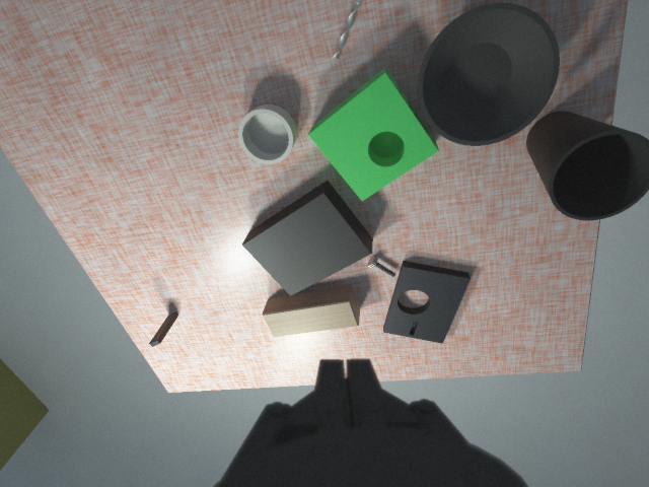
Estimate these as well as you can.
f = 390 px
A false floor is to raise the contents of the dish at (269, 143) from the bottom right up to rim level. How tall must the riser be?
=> ~1.9 cm
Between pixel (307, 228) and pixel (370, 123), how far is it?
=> ~13.4 cm
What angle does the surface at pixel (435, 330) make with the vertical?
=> ~90°
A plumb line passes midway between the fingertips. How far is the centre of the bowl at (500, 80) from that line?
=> ~10.8 cm
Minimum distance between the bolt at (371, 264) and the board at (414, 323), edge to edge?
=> ~0.5 cm
